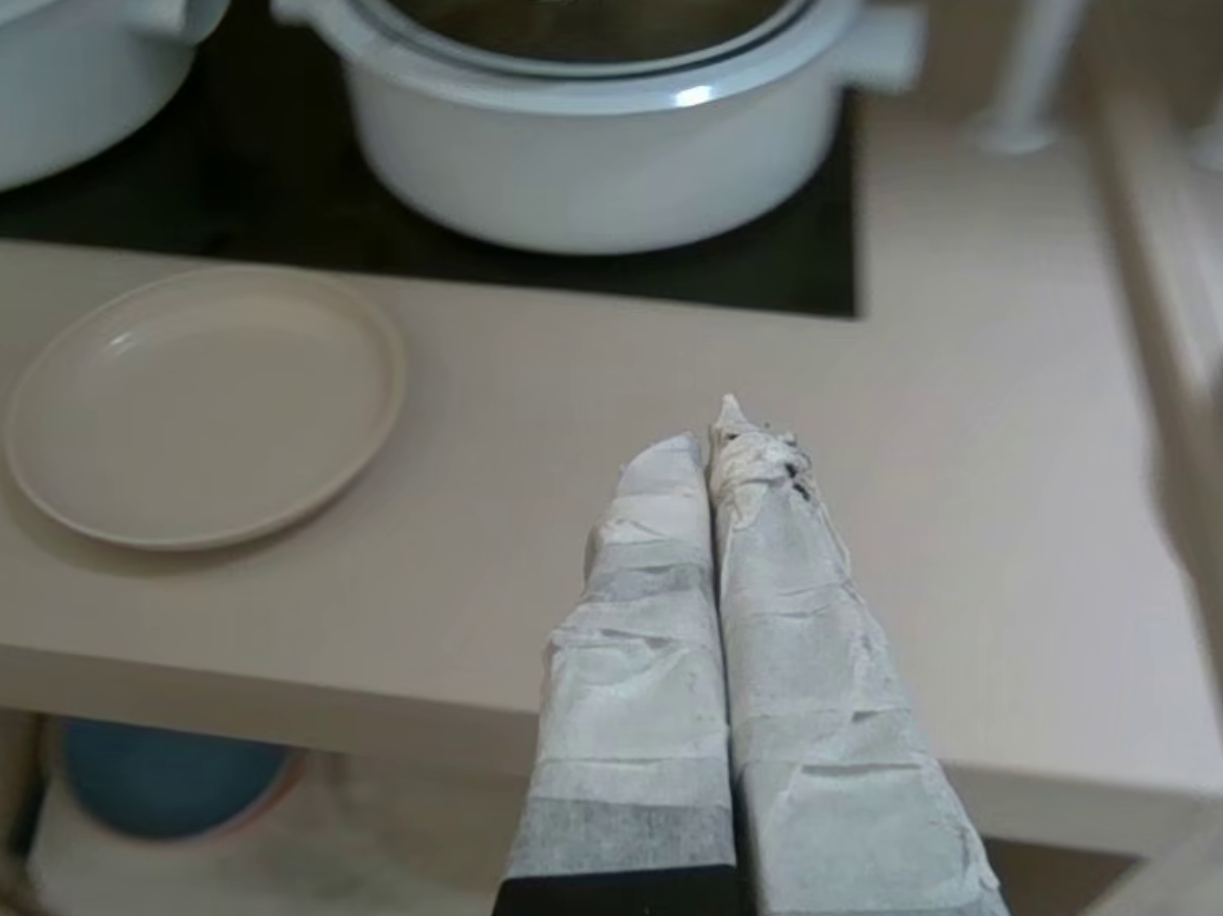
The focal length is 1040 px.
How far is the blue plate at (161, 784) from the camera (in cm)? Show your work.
Actual span: about 16.5 cm
Edge pixels: (62, 771), (260, 798)
Span in pixels = sqrt((260 - 62)^2 + (798 - 771)^2) = 200 px
Depth = focal length * actual span / span in pixels = 1040 * 16.5 / 200 = 85.8 cm
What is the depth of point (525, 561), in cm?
49.2
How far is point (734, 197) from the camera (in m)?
0.610
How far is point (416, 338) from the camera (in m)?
0.581
